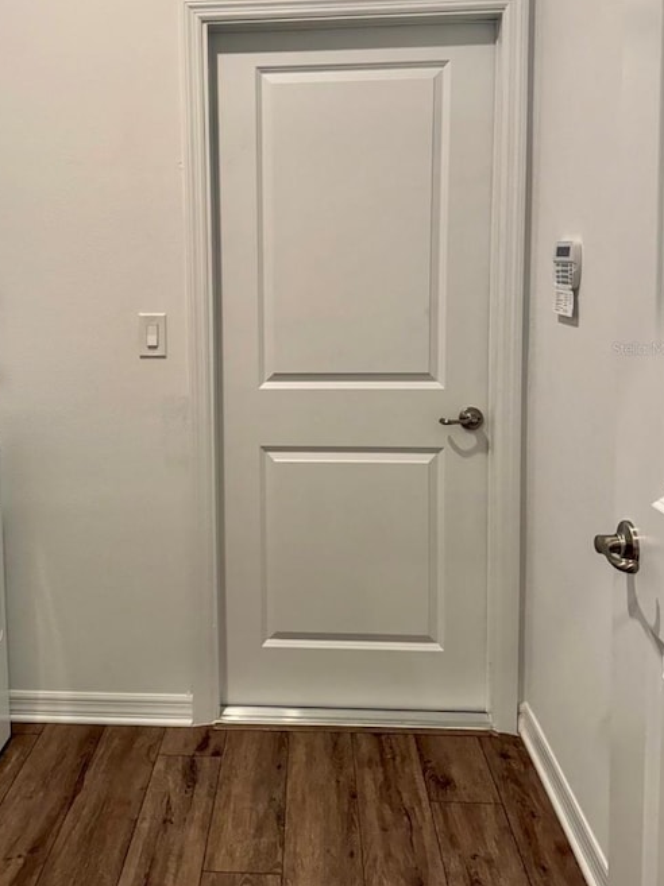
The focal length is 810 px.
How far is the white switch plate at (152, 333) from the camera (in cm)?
230.1
